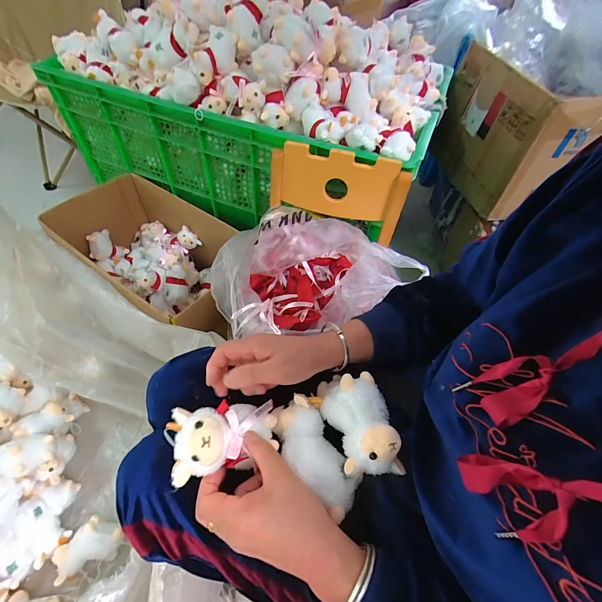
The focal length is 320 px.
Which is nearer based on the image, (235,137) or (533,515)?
(533,515)

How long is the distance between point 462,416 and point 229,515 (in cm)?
22.0

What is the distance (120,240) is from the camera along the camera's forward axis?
102.9cm

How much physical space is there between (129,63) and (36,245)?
515 mm

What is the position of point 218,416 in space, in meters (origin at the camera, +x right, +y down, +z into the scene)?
(-0.086, 0.121, 0.330)

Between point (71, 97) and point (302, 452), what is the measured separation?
104.0 cm

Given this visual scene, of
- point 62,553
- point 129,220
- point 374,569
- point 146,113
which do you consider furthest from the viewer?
point 129,220

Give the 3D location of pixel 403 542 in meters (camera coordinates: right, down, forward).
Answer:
(0.096, 0.227, 0.297)

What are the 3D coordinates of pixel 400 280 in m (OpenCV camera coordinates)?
(0.193, -0.039, 0.614)

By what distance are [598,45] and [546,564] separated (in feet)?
4.034

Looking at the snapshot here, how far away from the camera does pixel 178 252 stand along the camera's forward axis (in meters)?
0.978

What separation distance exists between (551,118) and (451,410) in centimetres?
71.8

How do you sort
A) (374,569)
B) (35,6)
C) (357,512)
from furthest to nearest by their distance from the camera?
1. (35,6)
2. (357,512)
3. (374,569)

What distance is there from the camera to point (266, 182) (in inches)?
31.53

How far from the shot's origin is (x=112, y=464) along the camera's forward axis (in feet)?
2.423

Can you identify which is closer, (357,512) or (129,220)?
(357,512)

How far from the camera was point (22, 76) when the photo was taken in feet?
3.547

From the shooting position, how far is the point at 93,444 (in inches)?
30.48

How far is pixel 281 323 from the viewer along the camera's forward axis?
0.620 metres

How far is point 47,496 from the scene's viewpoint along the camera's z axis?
0.651 meters

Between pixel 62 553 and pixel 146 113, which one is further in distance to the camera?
pixel 146 113

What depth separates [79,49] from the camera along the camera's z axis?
77.1cm

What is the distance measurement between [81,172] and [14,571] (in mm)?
1323
